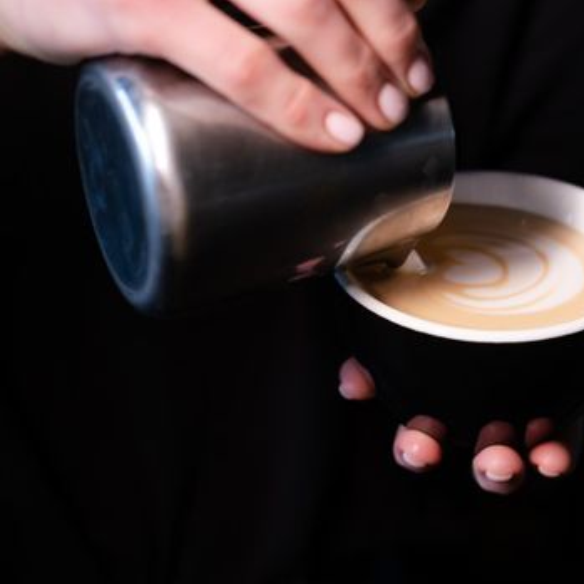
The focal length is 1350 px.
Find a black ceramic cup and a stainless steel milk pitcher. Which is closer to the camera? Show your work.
Black ceramic cup: pixel (504, 357), depth ≈ 44.7 cm
Stainless steel milk pitcher: pixel (240, 188), depth ≈ 39.9 cm
Compare the depths: 39.9 < 44.7
Answer: stainless steel milk pitcher
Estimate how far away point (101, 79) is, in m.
0.402
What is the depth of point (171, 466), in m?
0.594
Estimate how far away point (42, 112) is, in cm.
54.2
